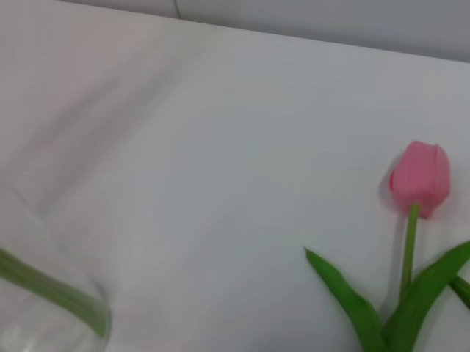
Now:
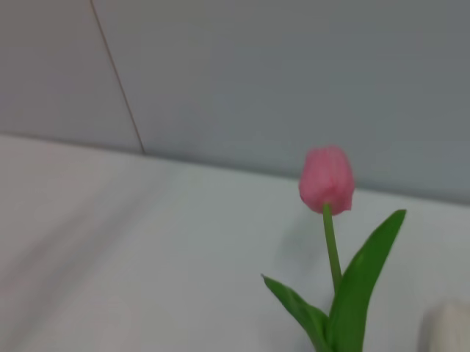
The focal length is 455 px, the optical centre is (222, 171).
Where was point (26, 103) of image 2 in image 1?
out of view
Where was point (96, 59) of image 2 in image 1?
out of view
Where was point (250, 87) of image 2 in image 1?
out of view
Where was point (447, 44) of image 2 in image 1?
out of view
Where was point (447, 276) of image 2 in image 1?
out of view
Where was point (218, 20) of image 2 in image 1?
out of view
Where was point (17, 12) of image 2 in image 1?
out of view
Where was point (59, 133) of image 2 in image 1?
out of view
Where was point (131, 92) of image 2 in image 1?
out of view
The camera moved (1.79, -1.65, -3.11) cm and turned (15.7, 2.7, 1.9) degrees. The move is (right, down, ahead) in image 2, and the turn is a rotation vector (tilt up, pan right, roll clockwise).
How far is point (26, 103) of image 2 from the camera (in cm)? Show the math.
In image 1: out of view, so can't triangulate
Depth ≈ 69.3 cm
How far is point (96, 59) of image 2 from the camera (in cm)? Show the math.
In image 1: out of view, so can't triangulate
Depth ≈ 56.5 cm
